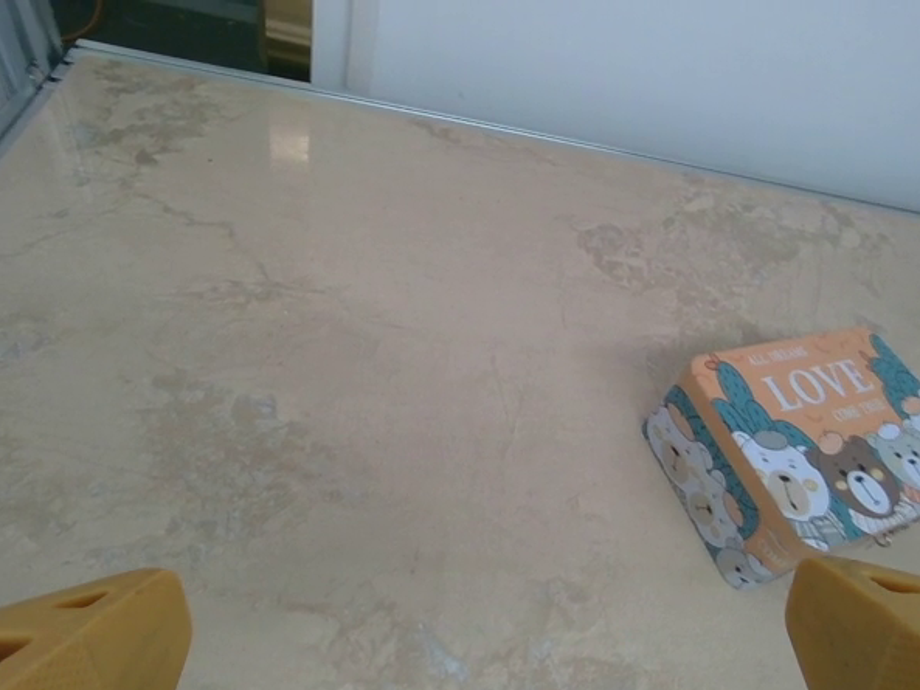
(1) Sideways distance, fingertips to the orange-and-teal printed box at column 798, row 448?
Solution: Right 18.3 centimetres.
